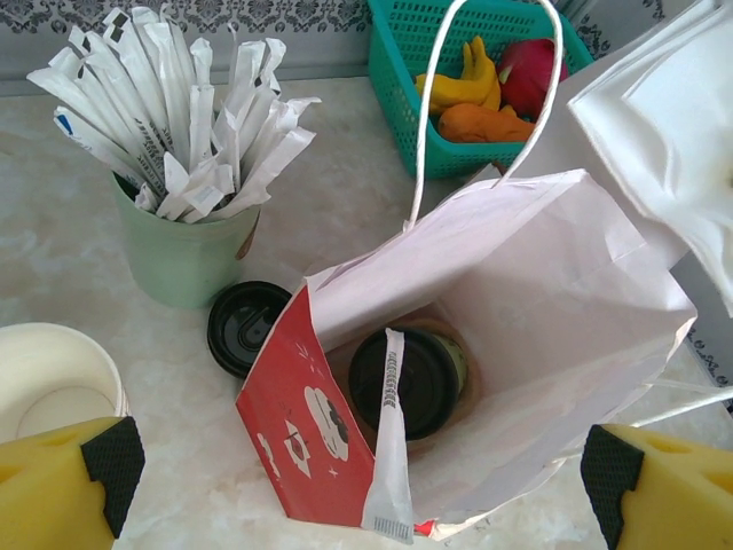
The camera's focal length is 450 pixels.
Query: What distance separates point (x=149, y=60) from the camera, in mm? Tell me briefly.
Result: Measured from the camera, point (x=149, y=60) is 282 mm away.
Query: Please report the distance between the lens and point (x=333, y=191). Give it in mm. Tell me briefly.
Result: In this image, the depth of point (x=333, y=191) is roughly 536 mm.
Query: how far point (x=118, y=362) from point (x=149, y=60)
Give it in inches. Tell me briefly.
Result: Between point (x=118, y=362) and point (x=149, y=60), the distance is 9.7 in.
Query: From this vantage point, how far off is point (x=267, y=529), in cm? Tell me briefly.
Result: Seen from the camera, point (x=267, y=529) lies at a depth of 37.2 cm.
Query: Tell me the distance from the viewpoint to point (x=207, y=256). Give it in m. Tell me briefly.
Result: The estimated depth of point (x=207, y=256) from the camera is 0.338 m.
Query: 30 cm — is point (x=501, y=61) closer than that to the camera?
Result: no
